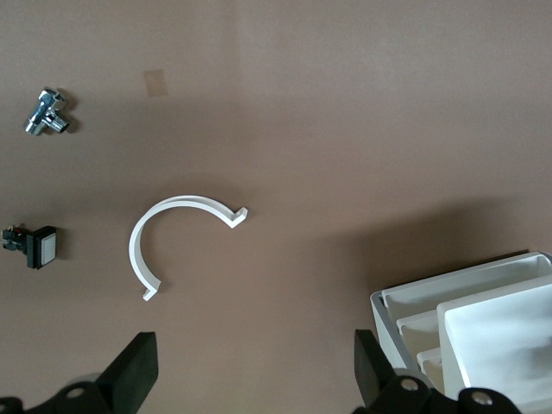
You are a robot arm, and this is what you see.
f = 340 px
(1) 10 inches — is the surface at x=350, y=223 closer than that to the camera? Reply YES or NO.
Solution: NO
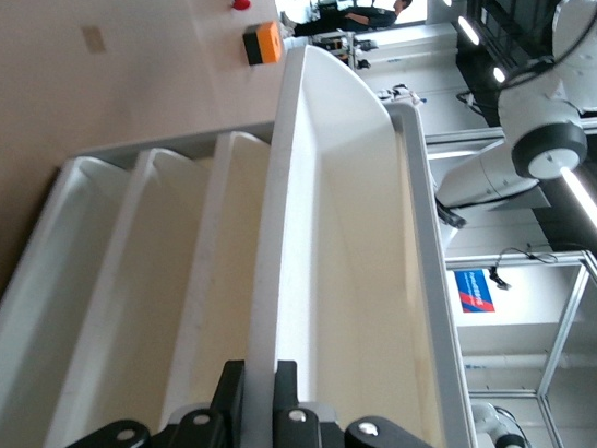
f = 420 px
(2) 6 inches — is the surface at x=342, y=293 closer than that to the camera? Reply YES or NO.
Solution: NO
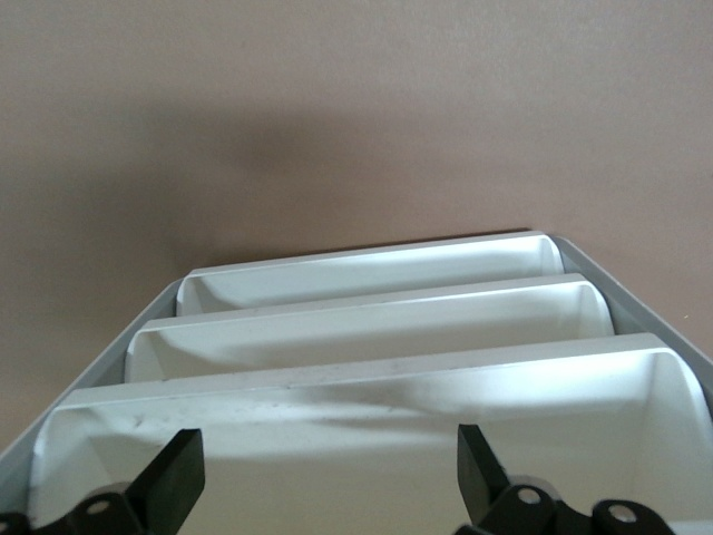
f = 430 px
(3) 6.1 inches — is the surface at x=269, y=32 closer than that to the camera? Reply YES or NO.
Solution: NO
